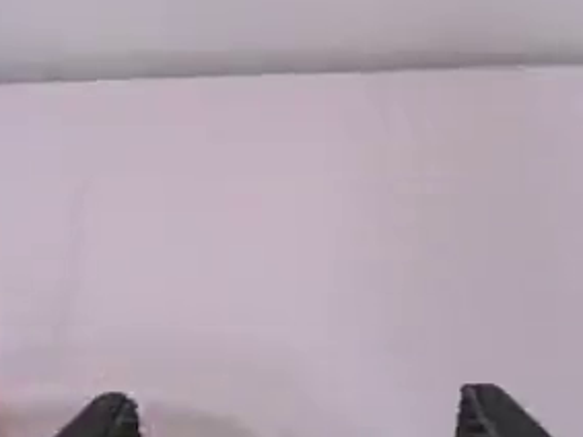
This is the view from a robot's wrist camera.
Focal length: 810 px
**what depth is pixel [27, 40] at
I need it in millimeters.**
547 millimeters.

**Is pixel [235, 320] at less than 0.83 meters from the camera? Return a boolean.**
True

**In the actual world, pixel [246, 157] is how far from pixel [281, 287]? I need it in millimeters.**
102 millimeters.

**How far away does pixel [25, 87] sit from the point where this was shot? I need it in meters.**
0.549 meters.

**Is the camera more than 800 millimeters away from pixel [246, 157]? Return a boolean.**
False

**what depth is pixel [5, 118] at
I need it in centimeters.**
52.7 centimeters.

